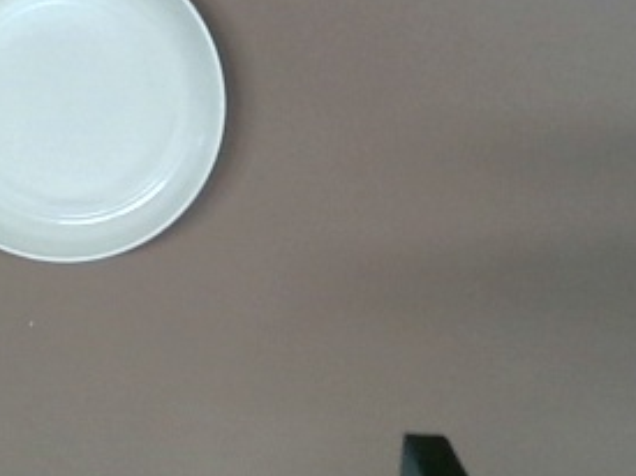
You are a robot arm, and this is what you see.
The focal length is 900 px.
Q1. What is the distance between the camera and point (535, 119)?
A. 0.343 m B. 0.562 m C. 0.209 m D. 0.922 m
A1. B. 0.562 m

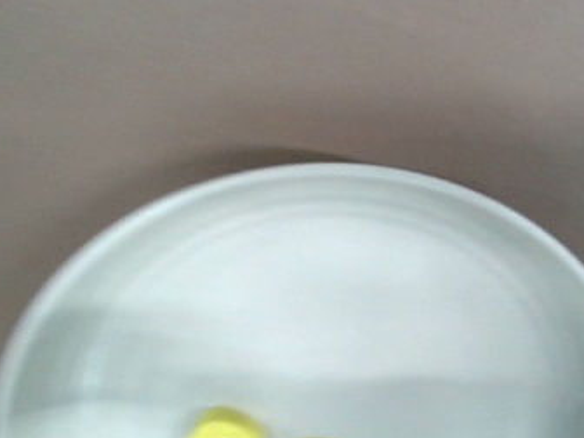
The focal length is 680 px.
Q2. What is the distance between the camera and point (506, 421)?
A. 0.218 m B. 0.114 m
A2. A. 0.218 m

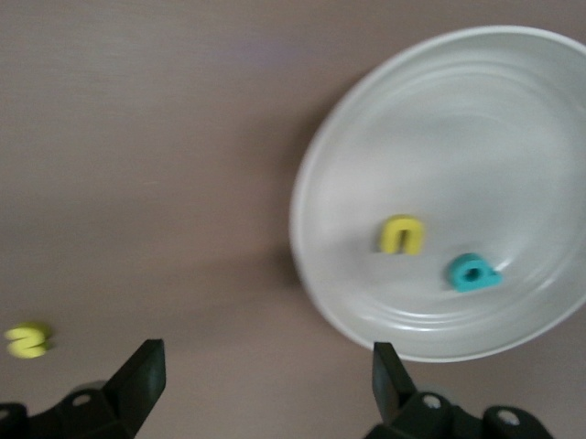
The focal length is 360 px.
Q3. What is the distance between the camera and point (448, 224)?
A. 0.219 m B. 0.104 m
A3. A. 0.219 m

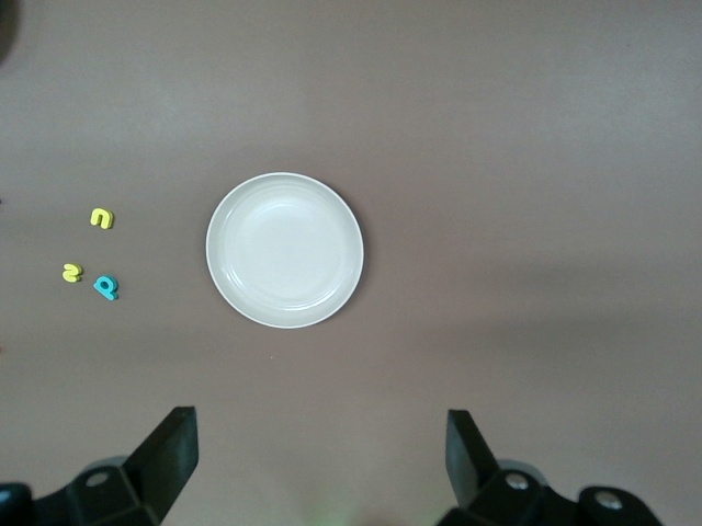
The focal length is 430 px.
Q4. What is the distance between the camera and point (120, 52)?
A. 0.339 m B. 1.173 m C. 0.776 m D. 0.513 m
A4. D. 0.513 m

